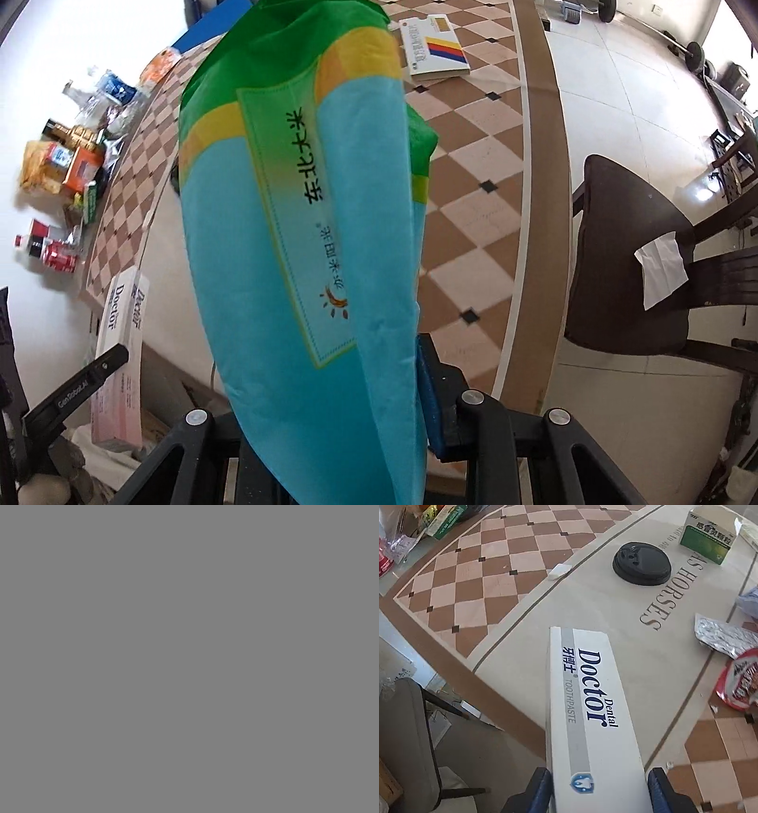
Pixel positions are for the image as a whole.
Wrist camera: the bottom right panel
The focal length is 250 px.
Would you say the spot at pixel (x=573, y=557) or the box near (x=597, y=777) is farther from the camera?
The spot at pixel (x=573, y=557), it's more distant.
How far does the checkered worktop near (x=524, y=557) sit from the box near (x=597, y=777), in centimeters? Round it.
Just about 37 centimeters.
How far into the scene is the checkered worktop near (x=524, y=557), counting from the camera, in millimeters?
That's 380 millimeters.
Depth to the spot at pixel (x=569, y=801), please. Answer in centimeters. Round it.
Maybe 9 centimeters.
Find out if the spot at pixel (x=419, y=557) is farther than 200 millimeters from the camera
Yes.
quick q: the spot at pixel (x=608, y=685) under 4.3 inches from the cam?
No.
